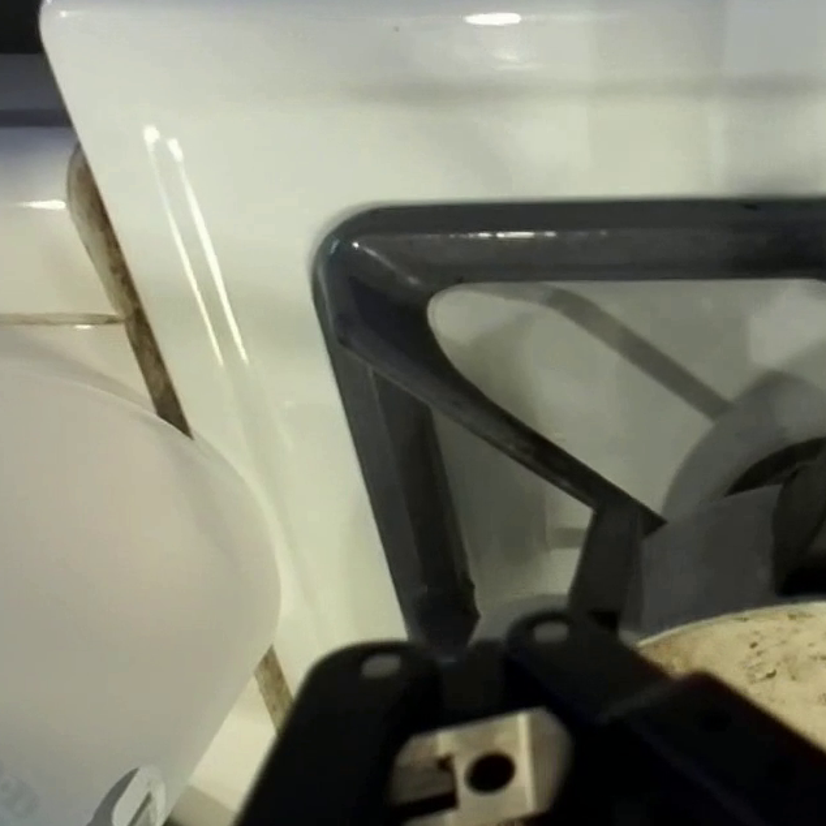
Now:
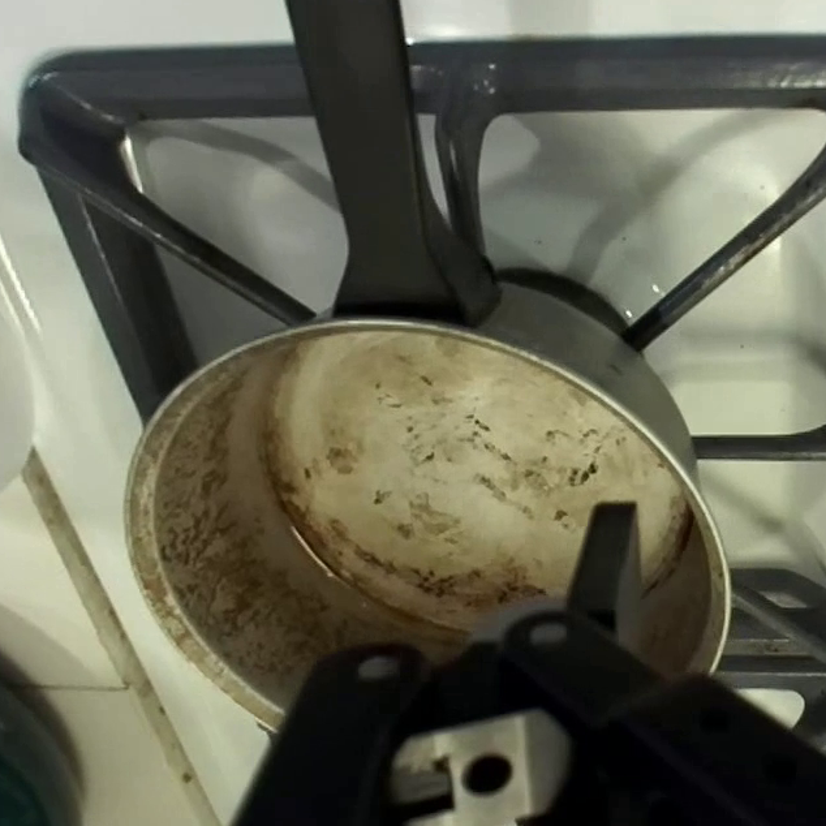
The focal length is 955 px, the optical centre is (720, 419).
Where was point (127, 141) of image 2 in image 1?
[431, 304]
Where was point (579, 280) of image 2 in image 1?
out of view
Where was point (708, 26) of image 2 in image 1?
out of view
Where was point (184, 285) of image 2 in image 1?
[458, 452]
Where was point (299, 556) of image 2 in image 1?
hidden
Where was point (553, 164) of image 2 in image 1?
out of view
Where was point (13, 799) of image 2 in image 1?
out of view
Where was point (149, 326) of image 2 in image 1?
[422, 506]
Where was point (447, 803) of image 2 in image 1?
on the gripper
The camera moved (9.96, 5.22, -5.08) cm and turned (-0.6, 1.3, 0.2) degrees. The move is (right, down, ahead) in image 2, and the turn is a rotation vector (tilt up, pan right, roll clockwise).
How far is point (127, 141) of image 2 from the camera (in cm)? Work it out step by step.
Same point in image 1: (431, 304)
Lens distortion: small
Without the rotation = (431, 304) rotated by (0.6, -1.3, -0.2) degrees = (406, 294)
Parallax in x = 406 - 127 = 279 px
Pixels from centre = 406 - 720 = -314 px
Depth = (focal length × move right - pixels from centre × move ahead) / parallax = (955 × 9.96 - (-314) × (-5.08)) / 279 = (9511.8 - 1595.12) / 279 = 7916.68 / 279 = 28.4 cm
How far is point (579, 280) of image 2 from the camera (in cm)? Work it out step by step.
Same point in image 1: out of view, so can't triangulate
Estimated depth ≈ 32.6 cm
